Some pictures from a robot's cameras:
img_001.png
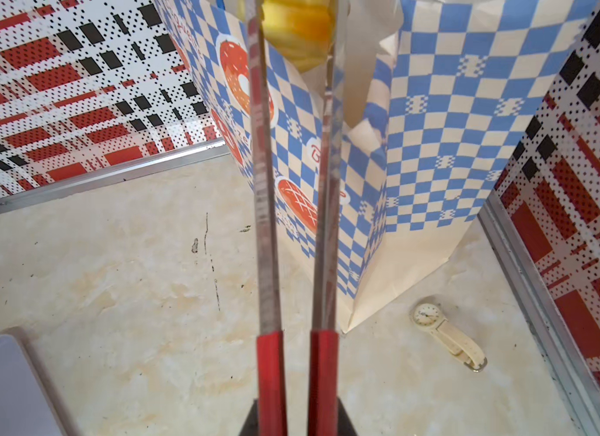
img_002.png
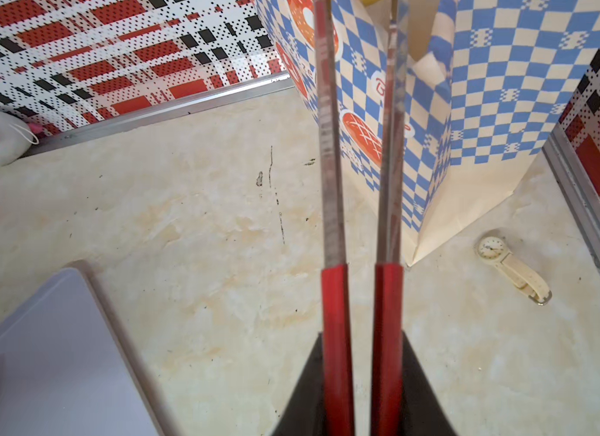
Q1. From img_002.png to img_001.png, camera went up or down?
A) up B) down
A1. A

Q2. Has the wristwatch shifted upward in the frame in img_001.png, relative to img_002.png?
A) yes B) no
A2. B

